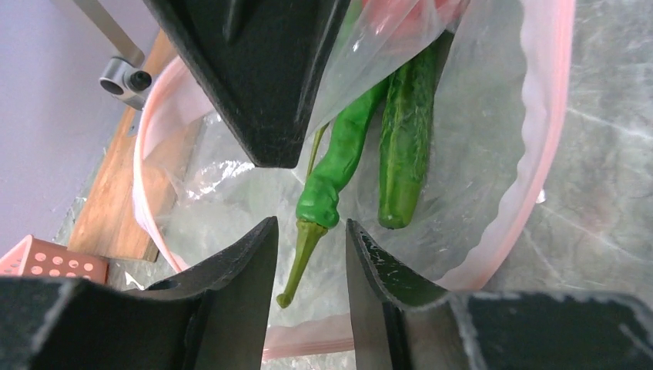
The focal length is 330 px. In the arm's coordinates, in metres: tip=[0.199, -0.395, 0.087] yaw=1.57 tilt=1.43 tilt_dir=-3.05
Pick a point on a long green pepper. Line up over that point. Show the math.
Long green pepper: pixel (316, 211)
Going straight down, the gripper lands at: (380, 265)
Gap right in the image ≈ -0.013 m
Gap up in the image ≈ 0.019 m
Image right, in the arm's axes = (cos(yaw), sin(yaw)) = (cos(1.57), sin(1.57)) = (0.001, 1.000)
Image up, in the arm's axes = (-sin(yaw), cos(yaw)) = (-1.000, 0.001)
Move = gap right * image right + gap up * image up = -0.013 * (0.001, 1.000) + 0.019 * (-1.000, 0.001) = (-0.019, -0.013) m
New position = tip + move = (0.199, -0.395) + (-0.019, -0.013) = (0.180, -0.408) m
Distance to move = sqrt((-0.019)^2 + (-0.013)^2) = 0.023 m
Lined up before moving (within 0.02 m)? 0.023 >= 0.02, so no
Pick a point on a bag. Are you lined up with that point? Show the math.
Bag: pixel (502, 88)
Going straight down, the gripper lands at: (380, 265)
Gap right in the image ≈ 0.091 m
Gap up in the image ≈ 0.093 m
Image right, in the arm's axes = (cos(yaw), sin(yaw)) = (cos(1.57), sin(1.57)) = (0.001, 1.000)
Image up, in the arm's axes = (-sin(yaw), cos(yaw)) = (-1.000, 0.001)
Move = gap right * image right + gap up * image up = 0.091 * (0.001, 1.000) + 0.093 * (-1.000, 0.001) = (-0.093, 0.091) m
New position = tip + move = (0.199, -0.395) + (-0.093, 0.091) = (0.106, -0.304) m
Distance to move = sqrt((-0.093)^2 + 0.091^2) = 0.130 m
Lined up (within 0.02 m)? 0.130 >= 0.02, so no
